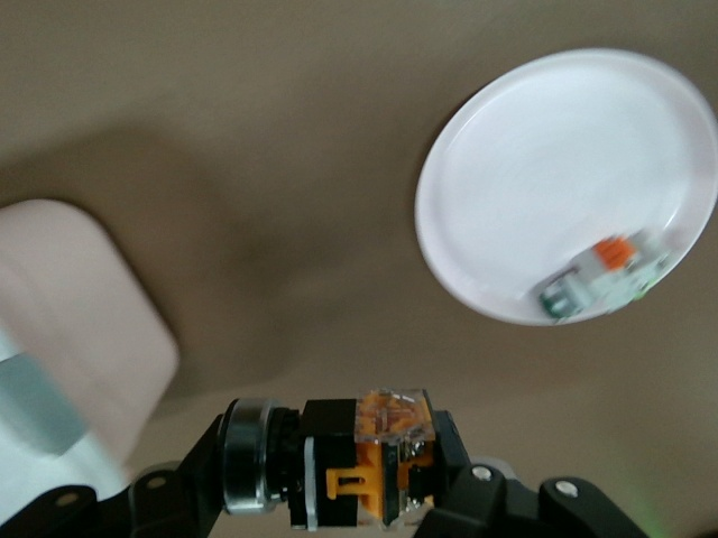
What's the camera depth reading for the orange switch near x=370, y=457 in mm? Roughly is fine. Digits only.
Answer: 121
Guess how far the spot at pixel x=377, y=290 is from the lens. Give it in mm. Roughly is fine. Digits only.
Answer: 353
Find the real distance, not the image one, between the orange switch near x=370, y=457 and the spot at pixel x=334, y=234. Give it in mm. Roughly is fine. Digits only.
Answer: 228
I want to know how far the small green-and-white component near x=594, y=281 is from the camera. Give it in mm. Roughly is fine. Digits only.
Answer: 290
